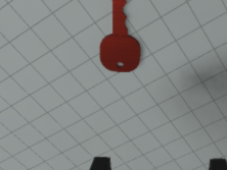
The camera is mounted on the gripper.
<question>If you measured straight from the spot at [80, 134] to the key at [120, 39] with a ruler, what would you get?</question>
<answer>About 3.3 inches, straight-line.</answer>
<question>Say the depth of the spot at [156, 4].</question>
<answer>About 7.1 inches.</answer>
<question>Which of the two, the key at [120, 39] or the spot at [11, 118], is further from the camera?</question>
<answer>Farther: the spot at [11, 118]</answer>
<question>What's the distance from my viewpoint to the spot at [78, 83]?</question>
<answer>Approximately 8.5 inches.</answer>
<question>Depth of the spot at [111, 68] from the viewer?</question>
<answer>Maybe 8.0 inches.</answer>
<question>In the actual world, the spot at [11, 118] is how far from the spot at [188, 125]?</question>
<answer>About 4.9 inches apart.</answer>
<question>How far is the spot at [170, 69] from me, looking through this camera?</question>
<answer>Around 7.9 inches.</answer>
